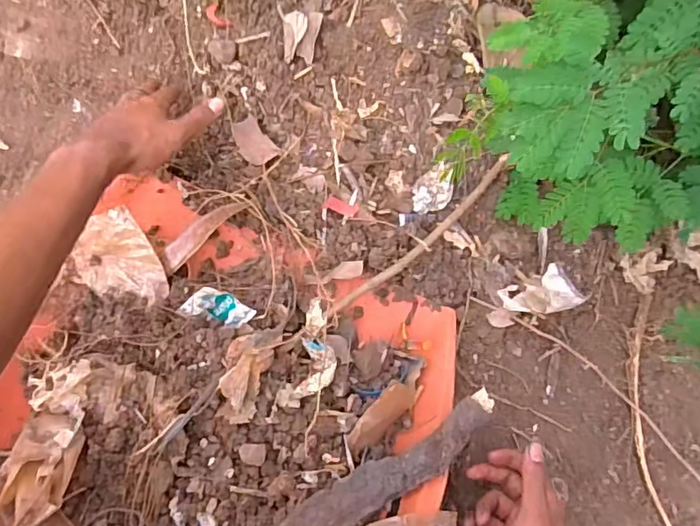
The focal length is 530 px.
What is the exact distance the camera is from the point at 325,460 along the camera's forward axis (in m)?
0.476

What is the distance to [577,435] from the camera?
562 mm

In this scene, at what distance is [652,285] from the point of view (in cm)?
57.9

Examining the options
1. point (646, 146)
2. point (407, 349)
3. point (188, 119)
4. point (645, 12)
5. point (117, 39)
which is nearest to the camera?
point (645, 12)

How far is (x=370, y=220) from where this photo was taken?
54.2cm

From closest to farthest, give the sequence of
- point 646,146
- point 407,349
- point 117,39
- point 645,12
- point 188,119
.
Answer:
point 645,12 < point 646,146 < point 188,119 < point 407,349 < point 117,39

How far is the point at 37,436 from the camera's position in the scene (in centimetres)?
44.4

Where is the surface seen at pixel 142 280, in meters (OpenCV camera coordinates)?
(-0.200, 0.016, 0.518)

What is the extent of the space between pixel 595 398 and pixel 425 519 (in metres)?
0.249

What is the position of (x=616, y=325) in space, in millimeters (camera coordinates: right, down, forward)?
(292, 67, 575)

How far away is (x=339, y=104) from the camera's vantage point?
0.582m

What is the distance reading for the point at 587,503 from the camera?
552 millimetres

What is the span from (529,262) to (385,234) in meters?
0.166

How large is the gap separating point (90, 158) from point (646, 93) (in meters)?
0.417

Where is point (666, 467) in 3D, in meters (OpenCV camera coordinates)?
(0.334, 0.215, 0.558)

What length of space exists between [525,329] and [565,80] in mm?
319

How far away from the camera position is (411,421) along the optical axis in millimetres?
513

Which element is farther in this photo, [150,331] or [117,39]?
[117,39]

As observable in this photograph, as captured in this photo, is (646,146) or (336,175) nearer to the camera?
(646,146)

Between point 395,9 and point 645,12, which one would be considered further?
point 395,9

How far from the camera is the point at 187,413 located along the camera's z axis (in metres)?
0.443

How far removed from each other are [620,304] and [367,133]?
0.339 metres

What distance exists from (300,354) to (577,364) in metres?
0.300
